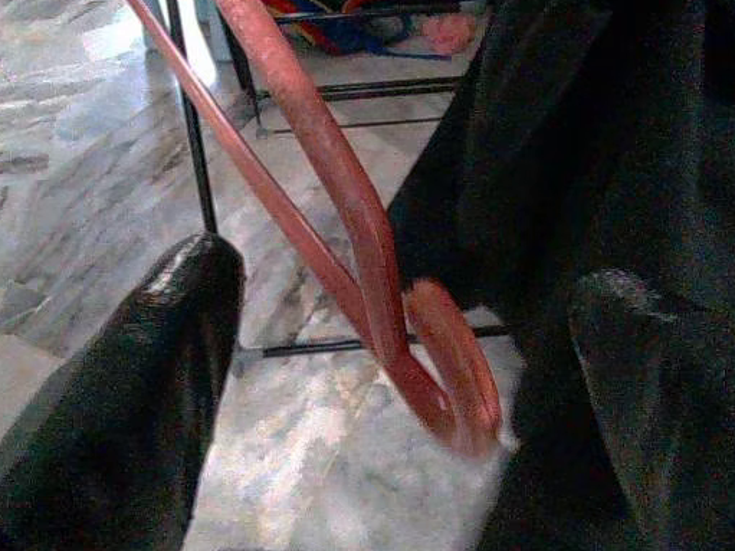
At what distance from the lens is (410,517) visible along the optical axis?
0.764 m

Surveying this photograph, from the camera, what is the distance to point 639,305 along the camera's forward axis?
0.280 ft

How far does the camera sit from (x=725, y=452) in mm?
65

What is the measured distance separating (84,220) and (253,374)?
0.527 metres

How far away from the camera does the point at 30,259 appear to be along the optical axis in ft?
3.554

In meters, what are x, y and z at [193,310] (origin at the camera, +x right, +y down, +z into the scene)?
(-0.023, 0.005, 0.077)

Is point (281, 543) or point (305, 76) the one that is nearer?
point (305, 76)

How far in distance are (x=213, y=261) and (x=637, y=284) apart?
6.6cm

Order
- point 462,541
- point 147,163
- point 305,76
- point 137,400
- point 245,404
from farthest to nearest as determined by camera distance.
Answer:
point 147,163, point 245,404, point 462,541, point 305,76, point 137,400

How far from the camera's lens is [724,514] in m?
0.065

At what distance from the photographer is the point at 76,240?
3.654 feet

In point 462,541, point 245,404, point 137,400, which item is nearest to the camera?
point 137,400

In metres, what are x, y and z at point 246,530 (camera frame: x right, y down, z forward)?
(-0.155, 0.326, 0.756)

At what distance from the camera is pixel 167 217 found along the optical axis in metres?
1.153

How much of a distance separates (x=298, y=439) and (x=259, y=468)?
6.5cm

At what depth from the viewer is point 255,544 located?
2.445 ft

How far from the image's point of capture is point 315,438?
838 mm

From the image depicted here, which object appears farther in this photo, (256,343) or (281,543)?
(256,343)

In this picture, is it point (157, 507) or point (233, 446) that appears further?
point (233, 446)

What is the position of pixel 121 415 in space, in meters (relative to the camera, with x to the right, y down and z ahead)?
(-0.026, 0.014, 0.061)

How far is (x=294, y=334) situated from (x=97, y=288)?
0.374 metres
